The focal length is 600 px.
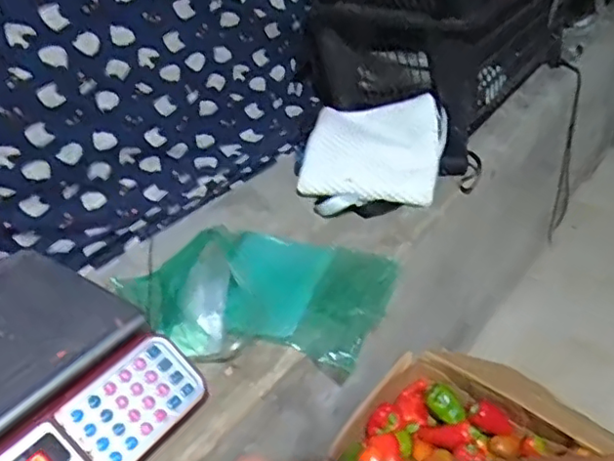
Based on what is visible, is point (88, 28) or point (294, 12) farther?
point (294, 12)

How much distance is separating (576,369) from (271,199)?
842 millimetres

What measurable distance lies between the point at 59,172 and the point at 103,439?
1.416ft

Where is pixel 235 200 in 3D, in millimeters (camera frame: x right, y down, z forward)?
(-120, -50, 1026)

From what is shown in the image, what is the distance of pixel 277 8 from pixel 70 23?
41.4 centimetres

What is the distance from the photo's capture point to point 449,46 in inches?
38.96

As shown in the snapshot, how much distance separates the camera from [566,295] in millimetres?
1350

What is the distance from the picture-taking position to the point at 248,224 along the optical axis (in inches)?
38.88

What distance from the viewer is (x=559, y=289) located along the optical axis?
133.8cm

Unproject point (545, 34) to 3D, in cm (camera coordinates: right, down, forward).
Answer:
(56.9, -46.8, 141.1)

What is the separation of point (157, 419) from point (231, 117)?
2.085 ft

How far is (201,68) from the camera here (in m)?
1.031

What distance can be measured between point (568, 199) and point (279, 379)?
1.214 meters

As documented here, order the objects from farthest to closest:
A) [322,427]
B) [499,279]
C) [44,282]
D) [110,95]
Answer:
[499,279]
[110,95]
[322,427]
[44,282]

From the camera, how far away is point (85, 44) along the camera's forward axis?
33.41 inches

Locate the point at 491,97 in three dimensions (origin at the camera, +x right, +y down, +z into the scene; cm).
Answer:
(34.0, -24.6, 109.4)

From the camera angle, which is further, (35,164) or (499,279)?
(499,279)

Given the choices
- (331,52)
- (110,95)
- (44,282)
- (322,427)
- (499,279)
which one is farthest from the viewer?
(499,279)

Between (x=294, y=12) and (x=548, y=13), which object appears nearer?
(x=294, y=12)

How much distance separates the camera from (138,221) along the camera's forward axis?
965 mm

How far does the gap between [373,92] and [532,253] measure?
512 millimetres

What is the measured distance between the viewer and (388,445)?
2.704 feet

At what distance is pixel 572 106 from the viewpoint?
1.540 m
